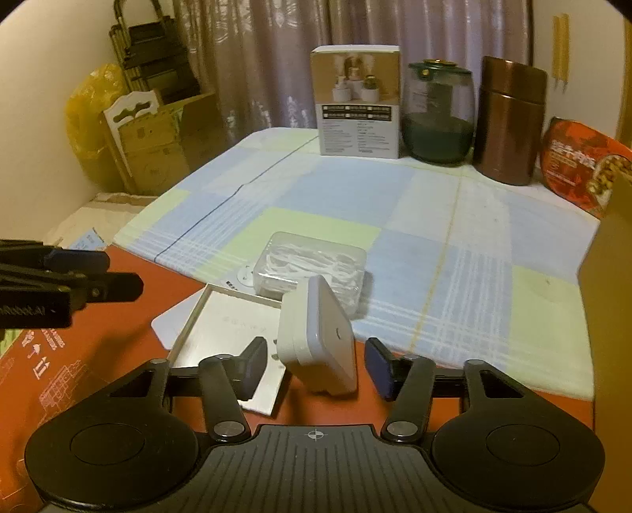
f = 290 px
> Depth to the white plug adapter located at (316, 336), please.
15.3 cm.
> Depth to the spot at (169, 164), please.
98.9 cm.
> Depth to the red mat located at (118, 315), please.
25.7 cm.
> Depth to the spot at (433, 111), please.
36.6 cm.
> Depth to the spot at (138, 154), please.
100.9 cm.
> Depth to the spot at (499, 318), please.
21.2 cm.
